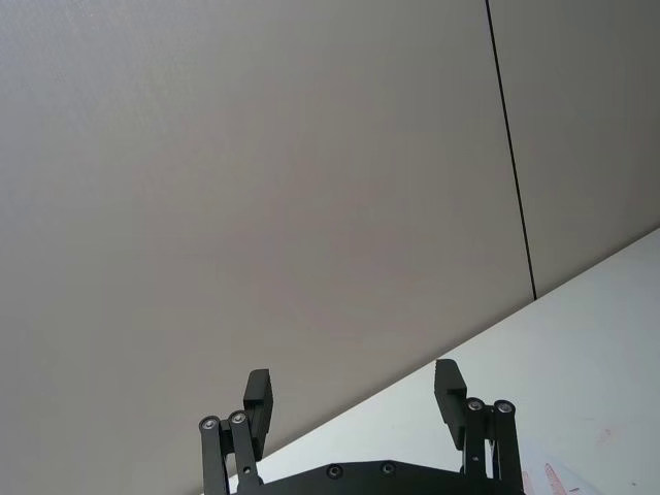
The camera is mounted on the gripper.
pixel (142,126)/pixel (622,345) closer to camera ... pixel (142,126)
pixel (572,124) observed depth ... 56.3 centimetres
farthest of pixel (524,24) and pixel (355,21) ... pixel (524,24)
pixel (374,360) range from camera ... 48.3 centimetres
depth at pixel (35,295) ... 32.4 centimetres
